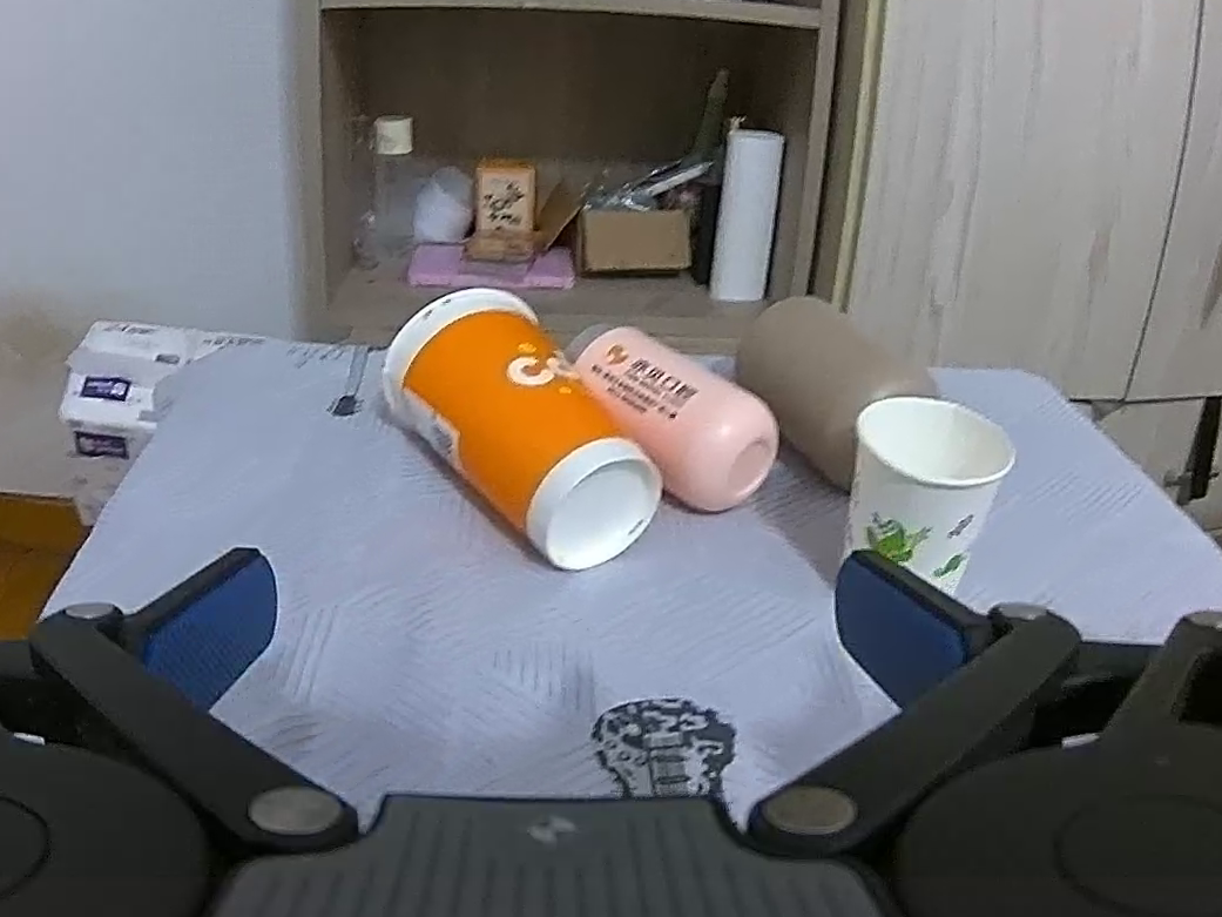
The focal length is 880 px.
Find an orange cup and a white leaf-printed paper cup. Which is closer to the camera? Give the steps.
Orange cup: pixel (479, 383), depth ≈ 39.5 cm
White leaf-printed paper cup: pixel (903, 516), depth ≈ 31.4 cm
Comparison: 31.4 < 39.5
Answer: white leaf-printed paper cup
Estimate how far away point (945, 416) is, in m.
0.35
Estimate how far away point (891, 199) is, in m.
0.75
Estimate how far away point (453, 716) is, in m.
0.29
